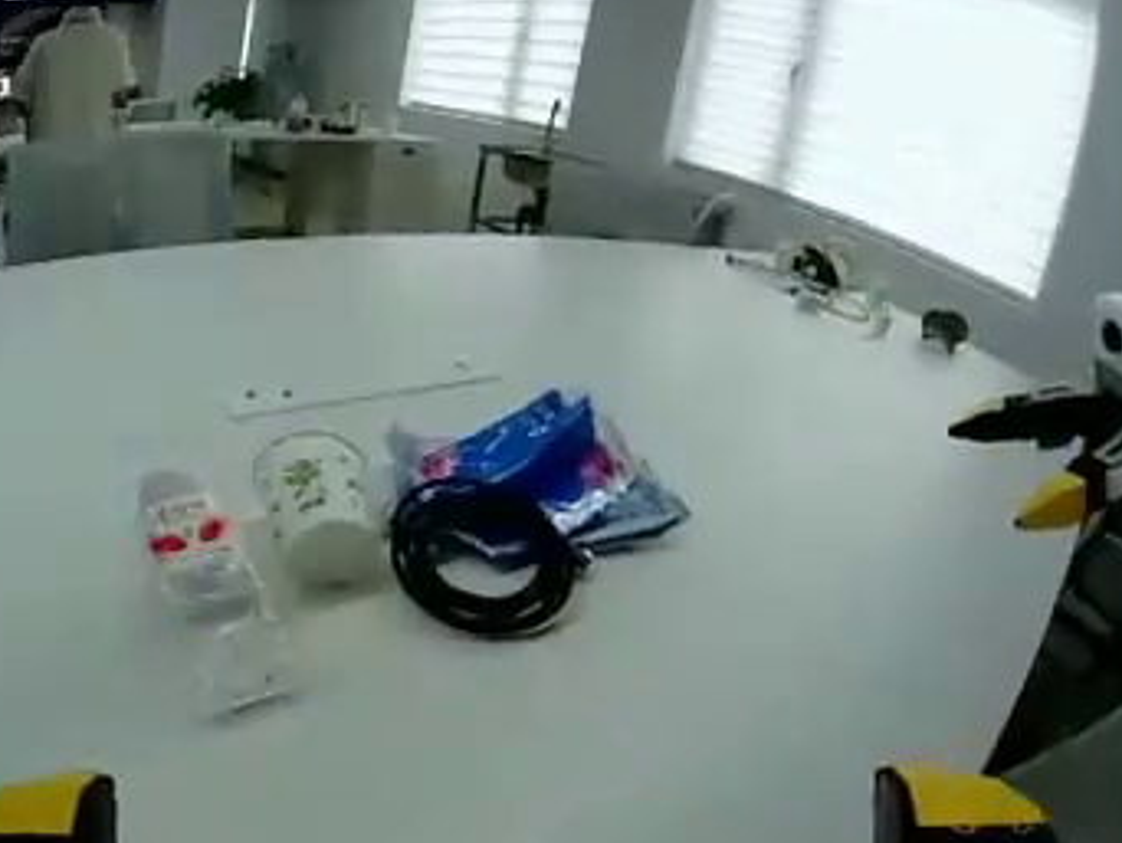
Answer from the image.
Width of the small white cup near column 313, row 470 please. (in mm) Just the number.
60

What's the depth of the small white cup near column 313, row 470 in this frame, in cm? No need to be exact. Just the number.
40

